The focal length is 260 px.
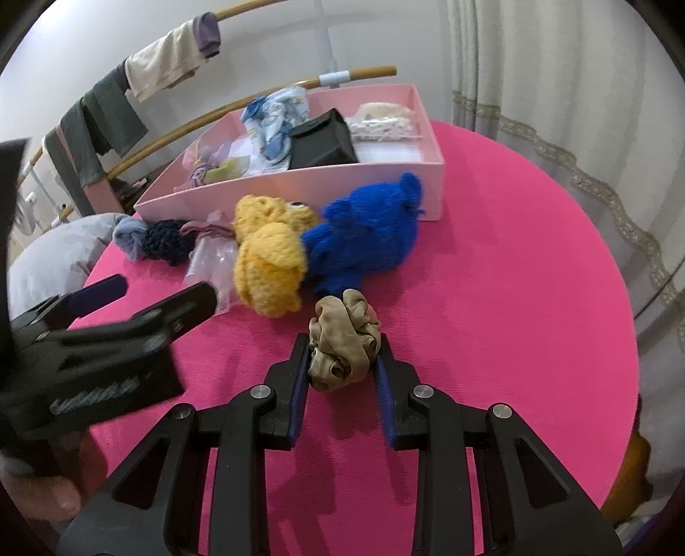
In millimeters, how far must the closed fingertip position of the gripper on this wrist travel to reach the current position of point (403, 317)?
39

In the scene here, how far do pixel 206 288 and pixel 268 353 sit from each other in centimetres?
5.0

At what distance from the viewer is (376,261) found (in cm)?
14.5

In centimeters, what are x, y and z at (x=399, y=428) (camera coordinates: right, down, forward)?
(1.7, 4.3, 6.4)

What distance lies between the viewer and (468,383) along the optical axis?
0.369 feet

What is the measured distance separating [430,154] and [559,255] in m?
0.13

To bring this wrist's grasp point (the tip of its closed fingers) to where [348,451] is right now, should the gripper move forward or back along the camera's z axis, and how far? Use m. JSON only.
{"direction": "back", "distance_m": 0.026}

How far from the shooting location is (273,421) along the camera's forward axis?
0.07 m

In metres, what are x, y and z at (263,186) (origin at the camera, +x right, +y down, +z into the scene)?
(-0.054, -0.063, 0.175)

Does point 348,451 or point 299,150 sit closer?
point 348,451

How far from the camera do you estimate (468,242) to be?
165mm

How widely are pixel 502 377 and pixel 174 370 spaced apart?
147mm

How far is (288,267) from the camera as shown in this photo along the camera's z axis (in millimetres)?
123

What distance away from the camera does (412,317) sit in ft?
0.46

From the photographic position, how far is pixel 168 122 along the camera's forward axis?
1122 millimetres

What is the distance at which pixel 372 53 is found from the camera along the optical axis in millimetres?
1112

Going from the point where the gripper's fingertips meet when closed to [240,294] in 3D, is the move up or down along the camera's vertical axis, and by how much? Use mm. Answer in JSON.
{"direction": "up", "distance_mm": 27}

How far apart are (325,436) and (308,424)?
0.41 inches

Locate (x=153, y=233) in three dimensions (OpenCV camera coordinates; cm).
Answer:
(-16.4, -3.7, 19.0)

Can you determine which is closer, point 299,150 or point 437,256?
point 437,256

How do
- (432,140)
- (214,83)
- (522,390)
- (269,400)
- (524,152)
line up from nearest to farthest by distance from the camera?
1. (269,400)
2. (522,390)
3. (432,140)
4. (524,152)
5. (214,83)

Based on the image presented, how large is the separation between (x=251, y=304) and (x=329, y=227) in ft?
0.19

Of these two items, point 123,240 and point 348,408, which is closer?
point 348,408

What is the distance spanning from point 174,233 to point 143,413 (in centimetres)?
14.3

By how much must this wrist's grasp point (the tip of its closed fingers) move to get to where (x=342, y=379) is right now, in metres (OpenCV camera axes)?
(0.000, 0.004, -0.031)

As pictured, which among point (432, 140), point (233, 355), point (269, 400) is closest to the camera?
point (269, 400)

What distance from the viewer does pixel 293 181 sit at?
169 mm
